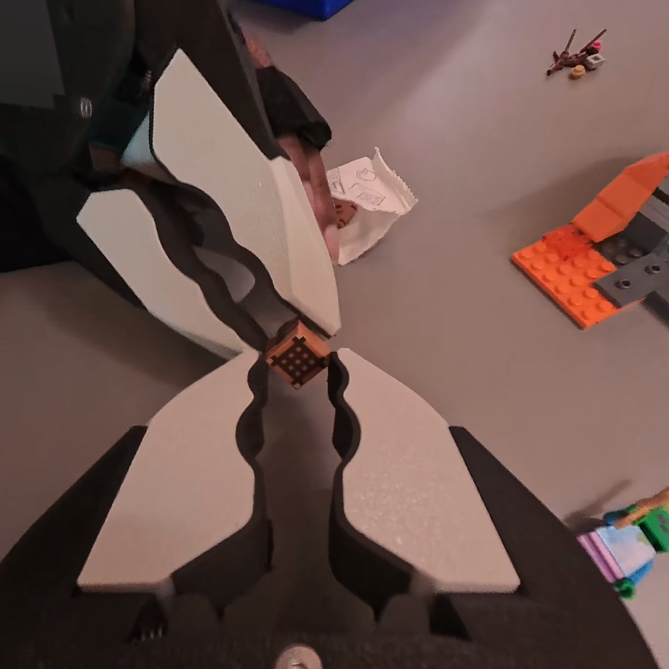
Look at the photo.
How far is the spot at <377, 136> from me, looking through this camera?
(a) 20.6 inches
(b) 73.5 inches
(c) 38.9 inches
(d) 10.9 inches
d
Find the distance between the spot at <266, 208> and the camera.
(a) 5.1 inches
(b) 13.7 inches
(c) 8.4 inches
a
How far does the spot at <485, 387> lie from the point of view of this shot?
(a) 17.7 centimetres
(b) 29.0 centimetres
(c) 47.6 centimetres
a
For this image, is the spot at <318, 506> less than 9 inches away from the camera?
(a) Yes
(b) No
a
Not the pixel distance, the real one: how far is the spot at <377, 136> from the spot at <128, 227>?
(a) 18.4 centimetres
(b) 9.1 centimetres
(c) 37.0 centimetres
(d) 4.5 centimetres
a
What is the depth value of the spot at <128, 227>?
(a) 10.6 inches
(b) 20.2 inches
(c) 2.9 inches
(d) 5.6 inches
d
